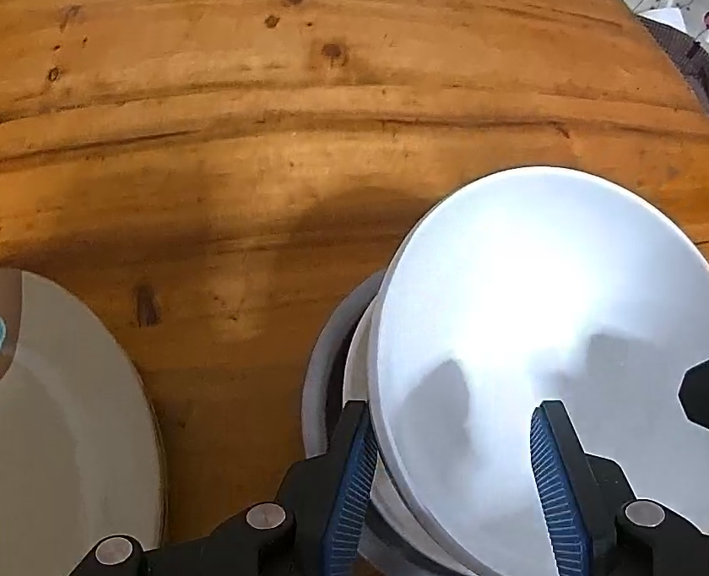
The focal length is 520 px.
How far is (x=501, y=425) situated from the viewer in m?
0.15

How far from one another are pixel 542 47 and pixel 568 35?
44 millimetres

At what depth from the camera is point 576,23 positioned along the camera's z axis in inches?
14.70

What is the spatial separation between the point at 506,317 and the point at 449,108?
177 millimetres

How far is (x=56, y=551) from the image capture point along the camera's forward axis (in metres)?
0.14

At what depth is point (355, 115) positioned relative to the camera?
10.78 inches

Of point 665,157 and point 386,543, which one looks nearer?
point 386,543

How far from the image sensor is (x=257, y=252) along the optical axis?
0.749ft

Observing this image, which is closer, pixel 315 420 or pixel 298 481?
pixel 298 481

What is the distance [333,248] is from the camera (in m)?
0.23

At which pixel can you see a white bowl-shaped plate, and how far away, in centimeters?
(554, 342), 15.9 centimeters

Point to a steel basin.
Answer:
(333, 376)

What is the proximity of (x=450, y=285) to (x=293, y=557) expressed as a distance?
0.09 m

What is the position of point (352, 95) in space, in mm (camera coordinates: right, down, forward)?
(-4, -108, 280)

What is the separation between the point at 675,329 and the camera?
142mm

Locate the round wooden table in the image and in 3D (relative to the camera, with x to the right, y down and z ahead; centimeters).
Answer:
[250,89], at (-6.1, -10.9, 27.1)

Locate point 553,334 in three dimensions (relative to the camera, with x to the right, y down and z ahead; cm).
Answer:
(6.4, 1.5, 15.9)

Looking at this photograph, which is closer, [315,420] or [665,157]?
[315,420]

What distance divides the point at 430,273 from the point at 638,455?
91 mm

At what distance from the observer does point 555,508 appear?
90 mm
